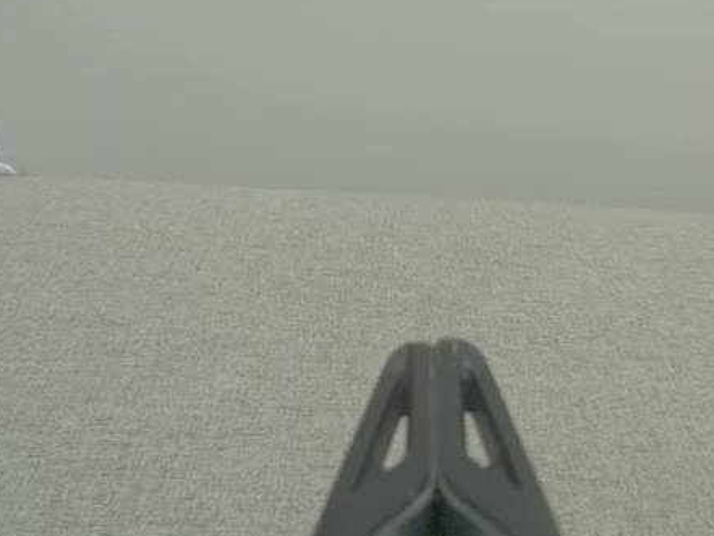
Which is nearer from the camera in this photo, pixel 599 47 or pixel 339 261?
pixel 339 261

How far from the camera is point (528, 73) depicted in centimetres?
65.1

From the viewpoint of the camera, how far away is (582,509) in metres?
0.254

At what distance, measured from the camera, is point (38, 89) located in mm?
698

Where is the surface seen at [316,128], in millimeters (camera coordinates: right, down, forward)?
(-33, -121, 693)

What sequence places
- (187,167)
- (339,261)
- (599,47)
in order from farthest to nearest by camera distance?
(187,167) → (599,47) → (339,261)

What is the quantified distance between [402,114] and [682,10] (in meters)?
0.236

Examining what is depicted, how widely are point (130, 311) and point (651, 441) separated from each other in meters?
0.218

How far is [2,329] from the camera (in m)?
0.332

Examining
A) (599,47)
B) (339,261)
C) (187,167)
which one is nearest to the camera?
(339,261)

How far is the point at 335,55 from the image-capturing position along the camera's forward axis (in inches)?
25.91

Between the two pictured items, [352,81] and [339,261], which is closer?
[339,261]

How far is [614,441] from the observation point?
280mm

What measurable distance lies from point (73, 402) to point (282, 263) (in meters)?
0.123

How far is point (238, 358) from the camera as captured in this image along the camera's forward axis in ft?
1.034

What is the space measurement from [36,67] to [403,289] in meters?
0.472

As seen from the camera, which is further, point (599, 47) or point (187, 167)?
point (187, 167)

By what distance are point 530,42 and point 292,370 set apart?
1.406ft

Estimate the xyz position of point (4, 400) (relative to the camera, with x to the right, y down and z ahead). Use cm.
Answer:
(-12.9, 4.9, 29.4)

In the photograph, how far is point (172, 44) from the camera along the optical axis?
66.4cm

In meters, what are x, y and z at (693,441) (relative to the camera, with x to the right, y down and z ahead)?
(0.125, 0.064, 0.281)

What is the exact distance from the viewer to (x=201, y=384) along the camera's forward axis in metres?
0.301

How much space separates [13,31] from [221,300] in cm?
44.2
